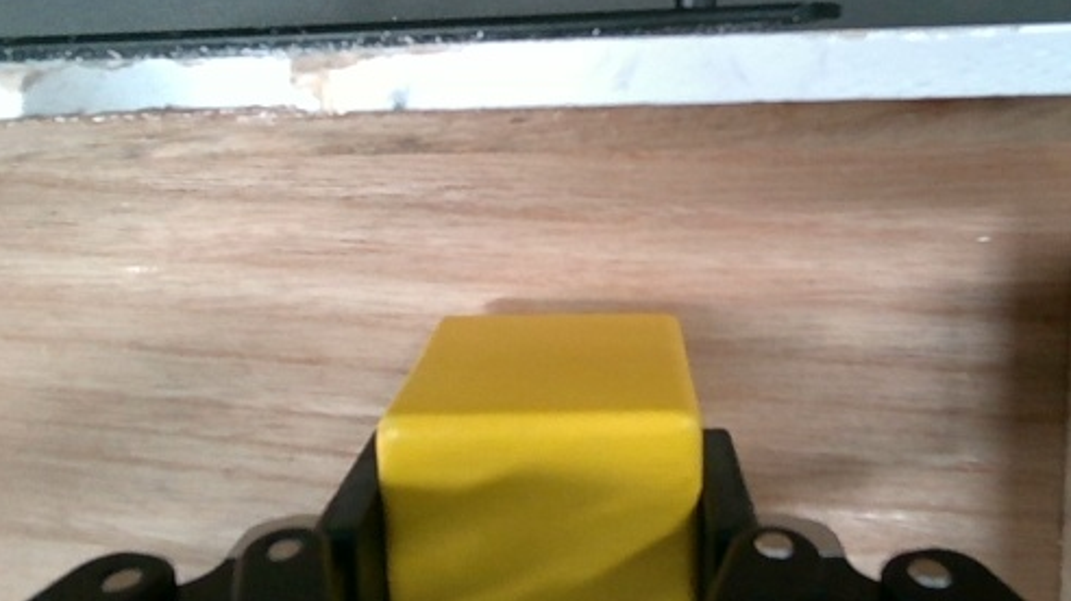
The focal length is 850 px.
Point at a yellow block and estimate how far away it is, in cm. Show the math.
Pixel: (540, 499)
Edges: (384, 505), (695, 505)
Size in pixels = 695 − 384 = 311 px
True size ≈ 4.7 cm
Distance = focal length × true size / size in pixels = 850 × 4.7 / 311 = 12.8 cm
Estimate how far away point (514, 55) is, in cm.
10.9
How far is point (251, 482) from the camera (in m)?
0.19
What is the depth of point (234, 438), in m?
0.19
